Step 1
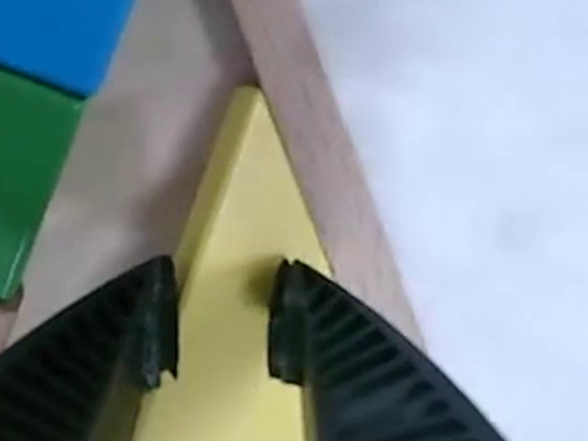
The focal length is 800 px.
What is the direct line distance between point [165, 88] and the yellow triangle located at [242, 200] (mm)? Roughly 21 millimetres.
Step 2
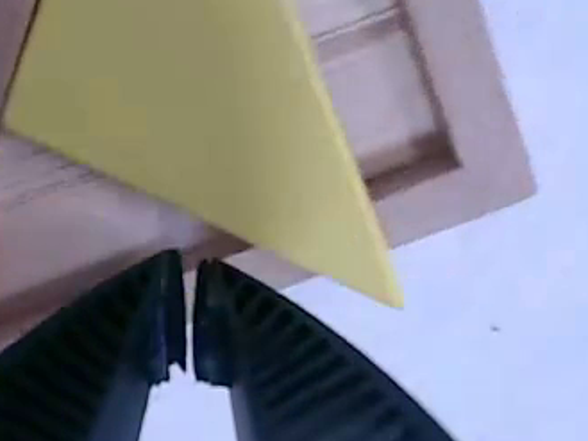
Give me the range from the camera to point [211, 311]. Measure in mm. Roughly 115 millimetres.
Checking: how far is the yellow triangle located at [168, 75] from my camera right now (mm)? Roughly 118 millimetres.
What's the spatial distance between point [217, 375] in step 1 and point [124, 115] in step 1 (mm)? Roughly 47 millimetres.
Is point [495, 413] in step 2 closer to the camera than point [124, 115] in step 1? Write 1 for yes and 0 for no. 0
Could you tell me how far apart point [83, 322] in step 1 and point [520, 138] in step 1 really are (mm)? Roughly 73 millimetres.
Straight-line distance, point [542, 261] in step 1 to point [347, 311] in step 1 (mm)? Roughly 44 millimetres.
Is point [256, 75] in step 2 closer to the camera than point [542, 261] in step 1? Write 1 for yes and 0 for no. 1
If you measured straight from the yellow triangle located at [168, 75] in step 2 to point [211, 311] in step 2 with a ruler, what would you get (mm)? Roughly 35 millimetres.
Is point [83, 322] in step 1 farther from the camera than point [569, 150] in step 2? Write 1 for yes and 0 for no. 0
